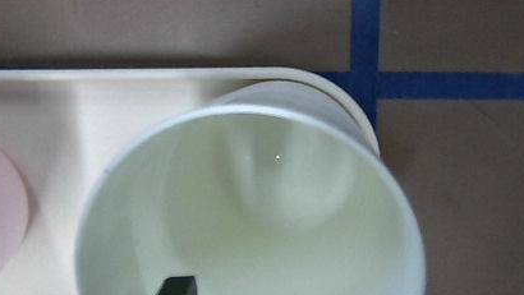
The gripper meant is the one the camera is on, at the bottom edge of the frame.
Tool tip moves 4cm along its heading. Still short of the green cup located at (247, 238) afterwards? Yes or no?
Yes.
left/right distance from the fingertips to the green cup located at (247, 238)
About 4.5cm left, I think.
